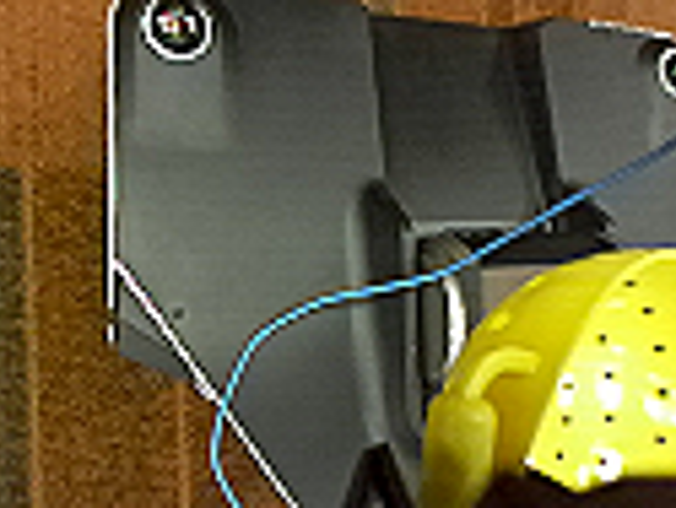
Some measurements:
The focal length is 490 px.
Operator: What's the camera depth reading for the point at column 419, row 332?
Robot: Close to 38.3 cm.
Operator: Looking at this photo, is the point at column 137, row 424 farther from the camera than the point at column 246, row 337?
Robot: Yes.
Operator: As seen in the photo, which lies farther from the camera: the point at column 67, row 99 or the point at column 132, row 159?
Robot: My answer is the point at column 67, row 99.
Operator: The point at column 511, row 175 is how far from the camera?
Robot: Somewhere near 51.7 cm.
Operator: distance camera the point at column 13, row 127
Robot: 62.5 cm.
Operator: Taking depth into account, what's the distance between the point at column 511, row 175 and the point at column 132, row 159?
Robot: 36.8 cm or so.
